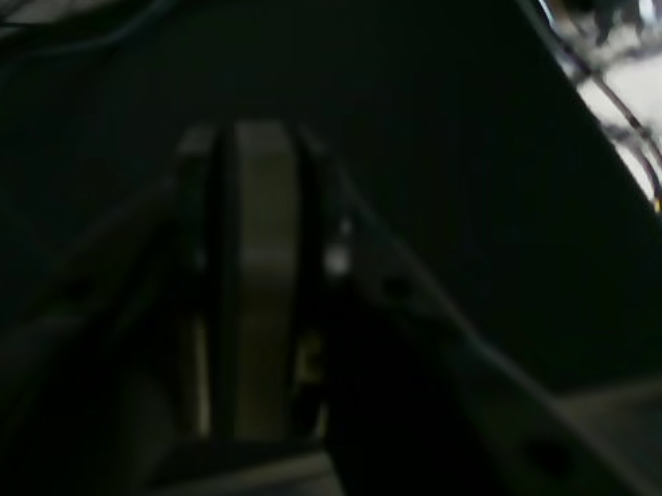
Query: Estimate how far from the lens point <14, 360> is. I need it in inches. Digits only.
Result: 3
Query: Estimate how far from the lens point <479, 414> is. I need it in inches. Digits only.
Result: 3
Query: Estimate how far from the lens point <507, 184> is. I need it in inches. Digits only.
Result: 12
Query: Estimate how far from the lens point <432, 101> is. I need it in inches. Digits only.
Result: 14
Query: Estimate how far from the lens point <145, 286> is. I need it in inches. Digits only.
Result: 3
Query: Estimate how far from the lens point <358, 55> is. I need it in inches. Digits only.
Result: 16
